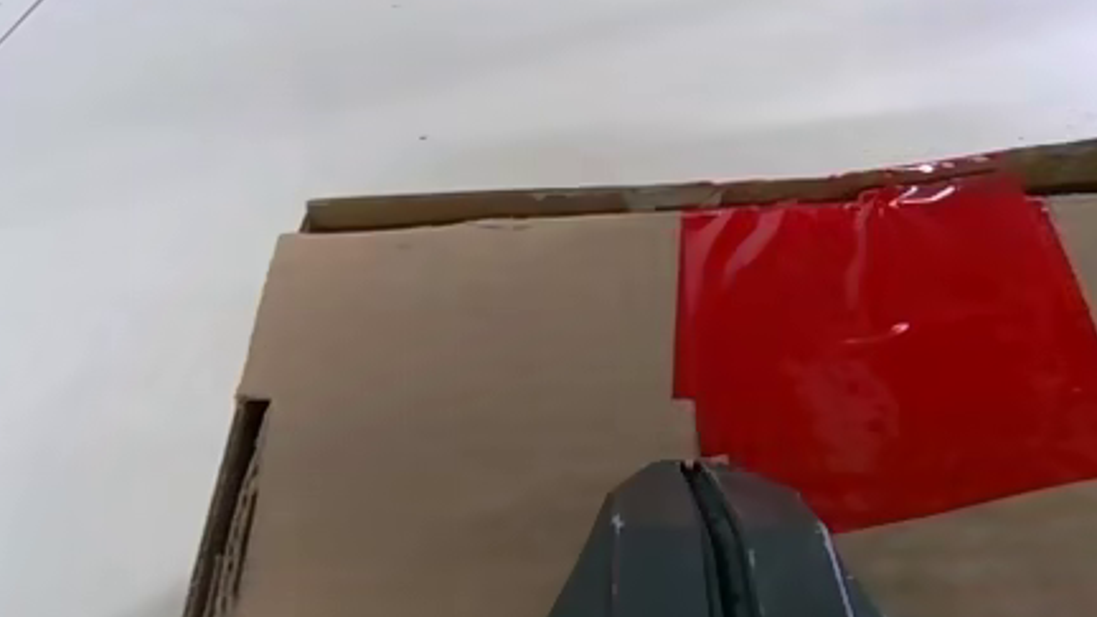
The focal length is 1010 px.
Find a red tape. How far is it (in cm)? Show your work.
Location: (892, 354)
Edges: (673, 384), (1095, 327)
Span in the image = √((1095 − 673)² + (384 − 327)²) = 426 px
Actual span ≈ 4.9 cm
Distance from the camera = focal length × actual span ÷ span in the image = 1010 × 4.9 ÷ 426 = 11.6 cm
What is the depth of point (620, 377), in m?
0.11
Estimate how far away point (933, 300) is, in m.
0.12
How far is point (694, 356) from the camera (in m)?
0.12
